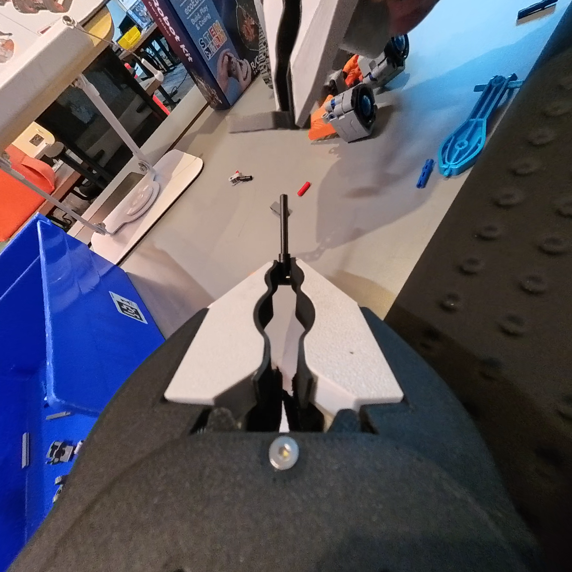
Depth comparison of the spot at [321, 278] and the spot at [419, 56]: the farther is the spot at [419, 56].
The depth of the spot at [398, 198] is 183 mm.
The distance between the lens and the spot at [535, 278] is 108 mm.
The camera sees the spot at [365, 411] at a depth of 61 mm.
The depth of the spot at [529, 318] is 103 mm.
